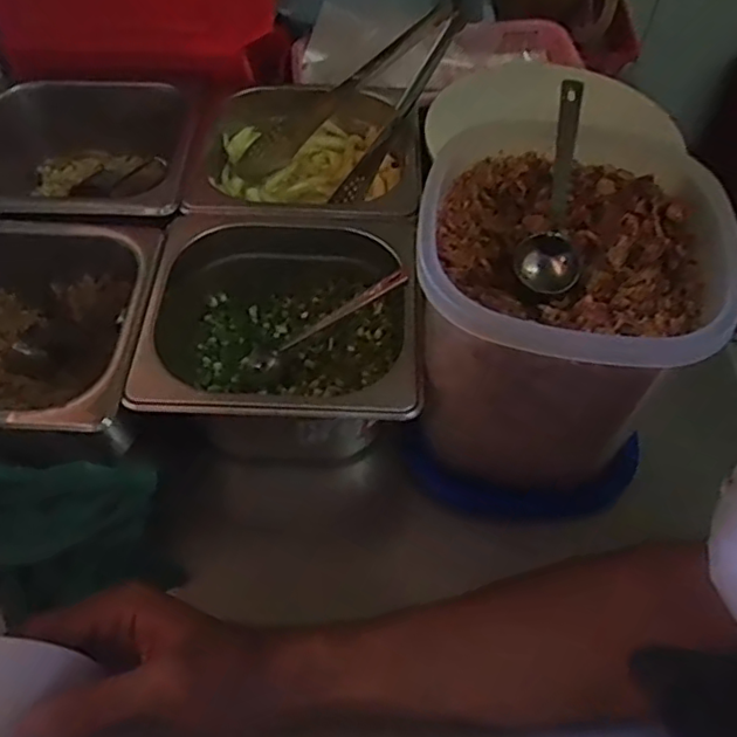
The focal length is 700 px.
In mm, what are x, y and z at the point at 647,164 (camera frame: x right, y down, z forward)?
(167, -122, 414)

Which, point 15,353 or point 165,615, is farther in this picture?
point 15,353

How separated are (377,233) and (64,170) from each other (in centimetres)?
31.3

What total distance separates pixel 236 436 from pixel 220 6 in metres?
0.328

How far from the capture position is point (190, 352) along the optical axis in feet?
1.645

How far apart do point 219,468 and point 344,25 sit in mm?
428

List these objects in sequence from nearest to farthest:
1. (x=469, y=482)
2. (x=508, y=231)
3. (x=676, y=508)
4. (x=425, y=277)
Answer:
1. (x=425, y=277)
2. (x=508, y=231)
3. (x=469, y=482)
4. (x=676, y=508)

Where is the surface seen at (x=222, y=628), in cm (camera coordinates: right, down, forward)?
(-7.4, 13.3, 36.5)

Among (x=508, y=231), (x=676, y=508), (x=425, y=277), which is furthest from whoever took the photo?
(x=676, y=508)

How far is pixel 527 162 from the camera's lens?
0.418 m

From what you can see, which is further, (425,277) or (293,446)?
(293,446)

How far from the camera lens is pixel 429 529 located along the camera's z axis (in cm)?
48.8

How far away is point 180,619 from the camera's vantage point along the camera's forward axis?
35.4 cm

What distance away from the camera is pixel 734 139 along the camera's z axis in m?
1.263

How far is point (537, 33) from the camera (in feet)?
2.266

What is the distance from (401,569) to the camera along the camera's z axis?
49.5 cm

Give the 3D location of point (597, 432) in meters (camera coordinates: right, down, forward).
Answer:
(0.147, 0.041, 0.452)

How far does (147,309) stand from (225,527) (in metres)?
0.166

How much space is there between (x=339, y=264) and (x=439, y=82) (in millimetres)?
304

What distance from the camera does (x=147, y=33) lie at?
0.557m

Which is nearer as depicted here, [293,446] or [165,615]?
[165,615]

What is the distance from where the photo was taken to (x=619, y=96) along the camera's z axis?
1.940 feet

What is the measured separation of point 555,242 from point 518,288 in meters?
0.034
